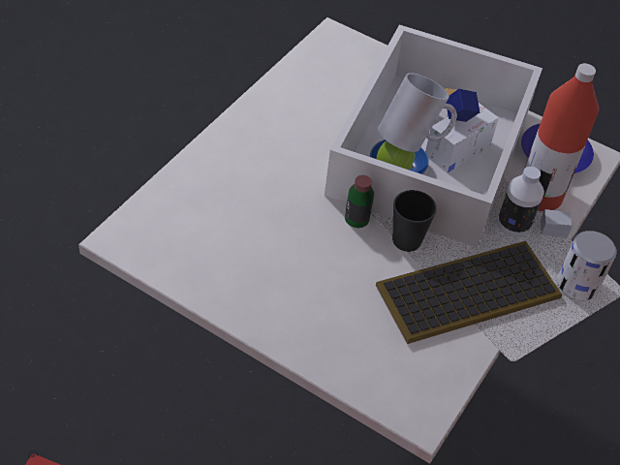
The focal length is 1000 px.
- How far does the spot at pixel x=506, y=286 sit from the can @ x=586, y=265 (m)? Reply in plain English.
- Estimated: 0.14 meters.
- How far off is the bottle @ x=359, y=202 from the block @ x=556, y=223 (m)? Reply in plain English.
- It's about 0.37 meters.
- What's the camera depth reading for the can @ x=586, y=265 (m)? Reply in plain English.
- The can @ x=586, y=265 sits about 1.68 meters away.
